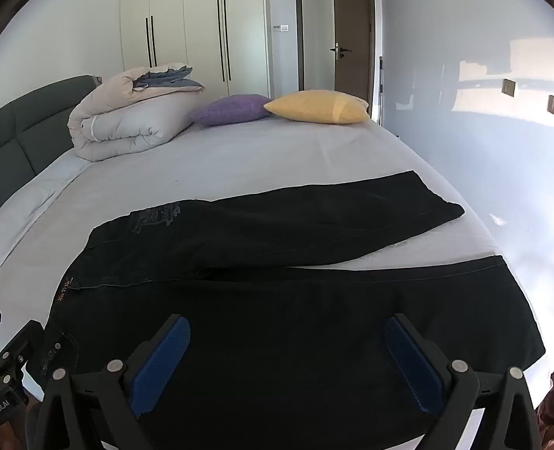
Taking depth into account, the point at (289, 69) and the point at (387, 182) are 2.869 m apart.
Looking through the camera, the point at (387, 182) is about 0.440 m away.
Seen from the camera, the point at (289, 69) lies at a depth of 2.583 m.
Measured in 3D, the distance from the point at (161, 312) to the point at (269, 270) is 0.144 m.
